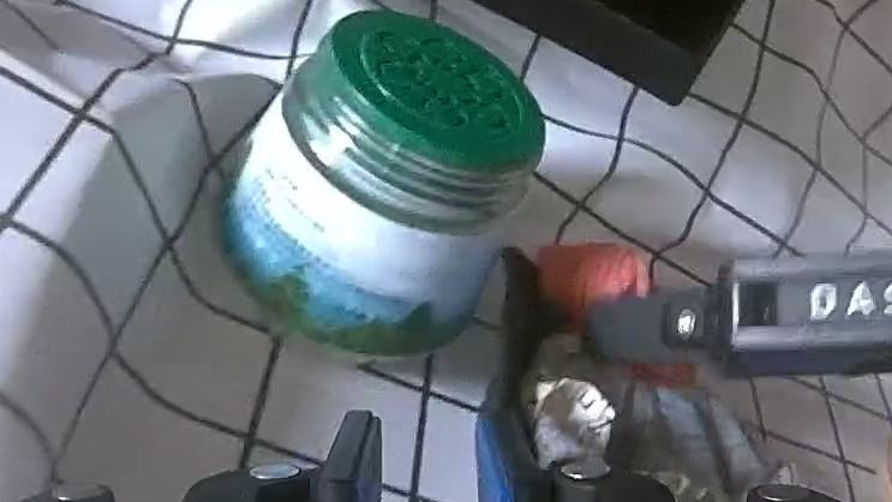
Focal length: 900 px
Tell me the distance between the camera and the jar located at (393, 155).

21.4 centimeters

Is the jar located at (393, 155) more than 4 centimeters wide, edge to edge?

yes

